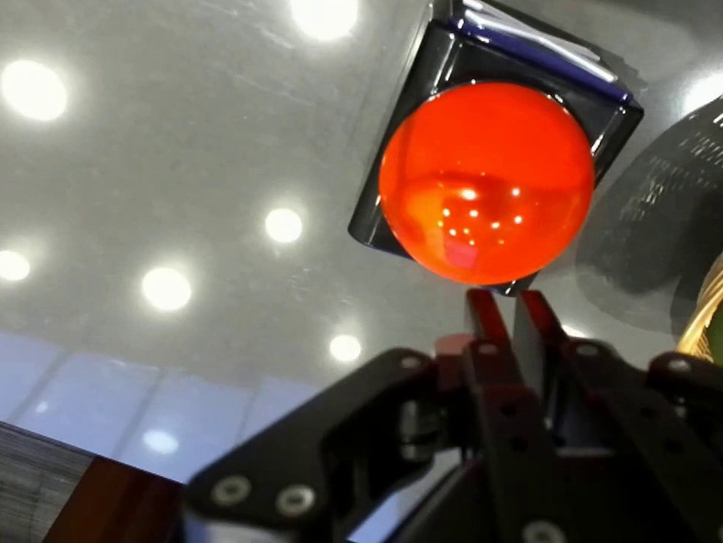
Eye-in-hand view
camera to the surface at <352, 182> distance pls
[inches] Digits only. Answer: 13.0
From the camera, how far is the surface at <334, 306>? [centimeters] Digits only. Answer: 38.8
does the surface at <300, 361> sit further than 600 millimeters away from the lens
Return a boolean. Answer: False
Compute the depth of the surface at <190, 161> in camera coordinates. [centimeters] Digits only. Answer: 33.8
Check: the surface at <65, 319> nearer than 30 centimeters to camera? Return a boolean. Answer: False
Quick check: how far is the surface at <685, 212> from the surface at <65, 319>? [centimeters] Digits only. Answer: 42.9
